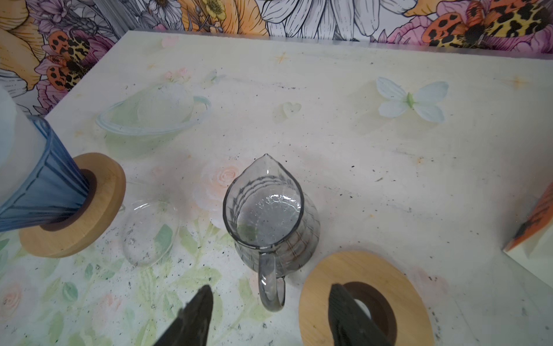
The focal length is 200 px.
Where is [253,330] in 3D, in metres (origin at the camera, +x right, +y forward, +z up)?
(-0.027, 0.214, -0.168)

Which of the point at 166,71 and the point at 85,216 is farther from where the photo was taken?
the point at 166,71

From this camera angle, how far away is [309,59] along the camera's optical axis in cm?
40.7

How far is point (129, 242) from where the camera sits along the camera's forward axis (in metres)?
0.29

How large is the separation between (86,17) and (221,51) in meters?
0.44

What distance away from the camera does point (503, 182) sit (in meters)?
0.25

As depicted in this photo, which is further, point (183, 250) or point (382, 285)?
point (183, 250)

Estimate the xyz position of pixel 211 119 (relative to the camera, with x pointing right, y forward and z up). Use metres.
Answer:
(-0.126, 0.375, 0.094)

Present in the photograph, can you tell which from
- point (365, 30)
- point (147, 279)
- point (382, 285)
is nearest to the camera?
point (382, 285)

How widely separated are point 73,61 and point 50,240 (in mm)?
636

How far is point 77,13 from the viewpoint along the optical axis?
0.54 metres

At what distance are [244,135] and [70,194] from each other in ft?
0.75

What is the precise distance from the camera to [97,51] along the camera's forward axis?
23.43 inches

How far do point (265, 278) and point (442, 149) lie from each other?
11.34 inches

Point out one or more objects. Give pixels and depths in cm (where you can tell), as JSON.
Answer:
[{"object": "wooden ring", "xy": [97, 210]}, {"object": "blue dripper", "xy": [43, 185], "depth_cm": 13.4}, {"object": "glass pitcher", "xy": [263, 210]}]

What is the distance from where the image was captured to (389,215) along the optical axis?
0.815 ft

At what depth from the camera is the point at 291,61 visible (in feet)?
1.35

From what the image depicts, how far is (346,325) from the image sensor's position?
0.07m
